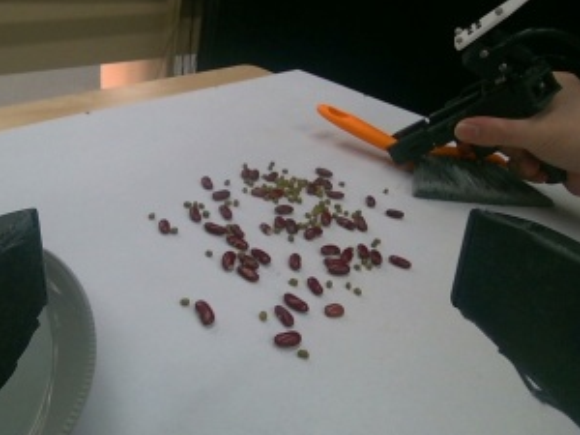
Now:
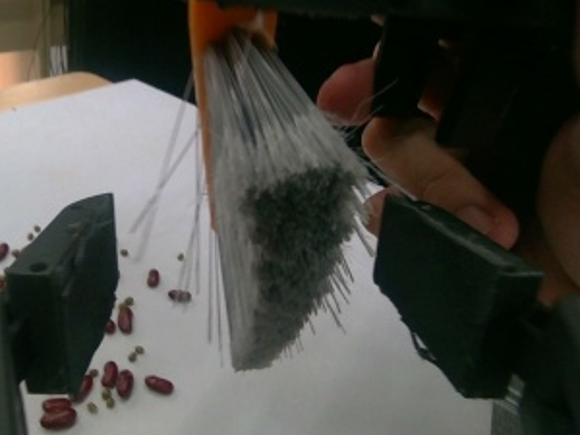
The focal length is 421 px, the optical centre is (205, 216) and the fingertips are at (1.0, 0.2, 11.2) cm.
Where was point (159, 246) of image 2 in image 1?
[367, 182]
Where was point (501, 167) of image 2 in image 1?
out of view
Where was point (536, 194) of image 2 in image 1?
out of view
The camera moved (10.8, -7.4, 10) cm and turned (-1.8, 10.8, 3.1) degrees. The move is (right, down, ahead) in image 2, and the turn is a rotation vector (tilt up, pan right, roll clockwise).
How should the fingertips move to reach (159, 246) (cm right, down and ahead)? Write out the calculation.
Match in image 1: (367, 182)
Lens distortion: small
Corrected for the turn = (367, 182) rotated by (1.8, -10.8, -3.1) degrees = (279, 164)
Shift in x = 279 - 159 = 120 px
Pixels from centre = 279 - 205 = 74 px
Depth = (focal length * move right - pixels from centre * move ahead) / shift = (421 * 10.8 - 74 * 10) / 120 = (4546.8 - 740) / 120 = 3806.8 / 120 = 31.7 cm
Right of the camera = (x - centre x) * depth / focal length = (159 - 205) * 31.7 / 421 = -3.5 cm
Down from the camera = (y - centre y) * depth / focal length = (246 - 216) * 31.7 / 421 = 2.3 cm
From the fingertips = (right, down, depth) - fingertips = (-3.5, 2.3, 31.7) - (1.0, 0.2, 11.2) = (-4.5, 2.1, 20.5) cm
Would the fingertips close on that exact spot? no
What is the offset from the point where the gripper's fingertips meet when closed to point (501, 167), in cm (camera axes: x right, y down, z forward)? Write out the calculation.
Match in image 1: out of view, so can't triangulate
Depth by eye: about 12.4 cm
Right of the camera = (x - centre x) * depth / focal length = (501 - 205) * 12.4 / 421 = 8.7 cm
Down from the camera = (y - centre y) * depth / focal length = (167 - 216) * 12.4 / 421 = -1.4 cm
From the fingertips = (right, down, depth) - fingertips = (8.7, -1.4, 12.4) - (1.0, 0.2, 11.2) = (7.7, -1.6, 1.2) cm
Would the fingertips close on that exact spot? no
